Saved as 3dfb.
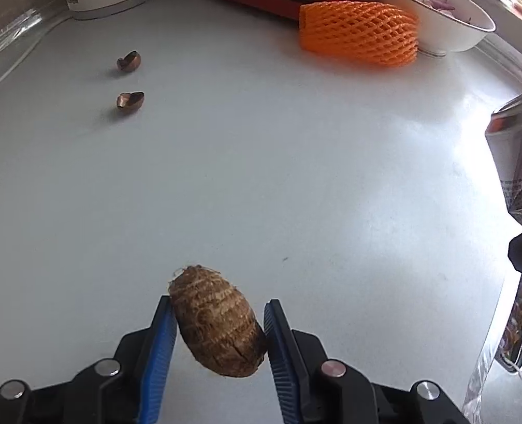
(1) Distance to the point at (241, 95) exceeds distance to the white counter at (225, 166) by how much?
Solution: 0.039 m
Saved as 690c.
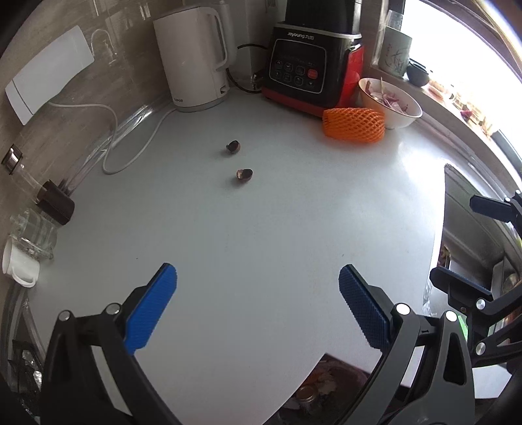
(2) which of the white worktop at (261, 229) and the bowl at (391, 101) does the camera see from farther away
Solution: the bowl
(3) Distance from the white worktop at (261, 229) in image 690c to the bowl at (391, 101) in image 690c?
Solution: 0.424 m
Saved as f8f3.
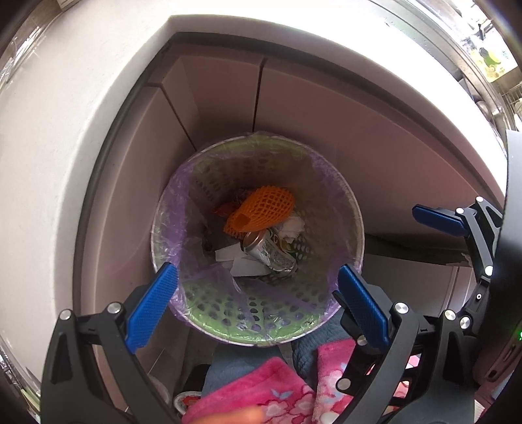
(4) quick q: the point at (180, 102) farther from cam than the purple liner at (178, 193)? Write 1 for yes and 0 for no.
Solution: 0
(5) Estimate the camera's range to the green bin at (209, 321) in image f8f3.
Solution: 0.223 m
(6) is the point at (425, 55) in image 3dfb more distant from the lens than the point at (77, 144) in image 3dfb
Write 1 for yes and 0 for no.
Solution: 1
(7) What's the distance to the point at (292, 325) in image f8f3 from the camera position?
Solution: 0.236 m
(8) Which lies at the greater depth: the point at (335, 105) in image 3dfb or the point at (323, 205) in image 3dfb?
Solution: the point at (335, 105) in image 3dfb
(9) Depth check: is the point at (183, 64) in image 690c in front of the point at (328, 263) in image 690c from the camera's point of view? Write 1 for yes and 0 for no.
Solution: 0
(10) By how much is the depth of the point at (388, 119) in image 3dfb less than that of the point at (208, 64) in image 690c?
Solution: 0.069 m
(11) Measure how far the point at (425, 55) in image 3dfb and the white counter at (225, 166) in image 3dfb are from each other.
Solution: 0.305 m
